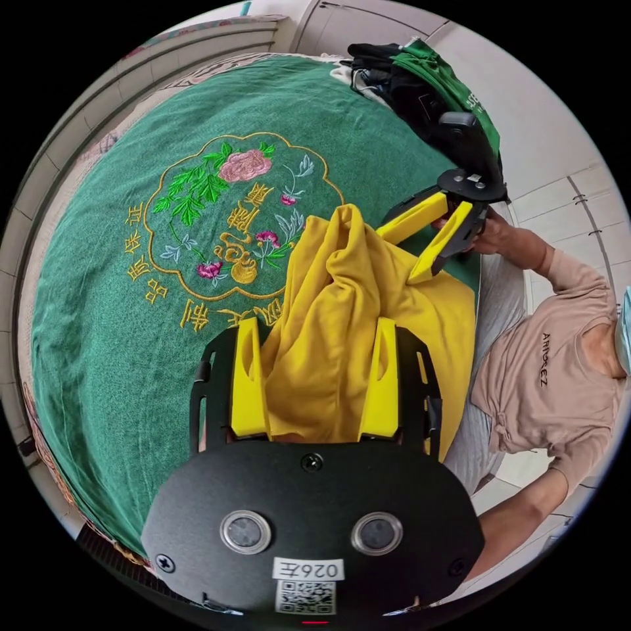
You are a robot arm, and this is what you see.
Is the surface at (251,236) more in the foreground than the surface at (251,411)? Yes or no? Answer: no
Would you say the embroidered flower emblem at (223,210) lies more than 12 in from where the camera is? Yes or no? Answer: no
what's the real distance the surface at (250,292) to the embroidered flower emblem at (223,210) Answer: 3.7 in
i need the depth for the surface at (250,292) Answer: 6.1 in
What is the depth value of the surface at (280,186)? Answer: 6.6 in
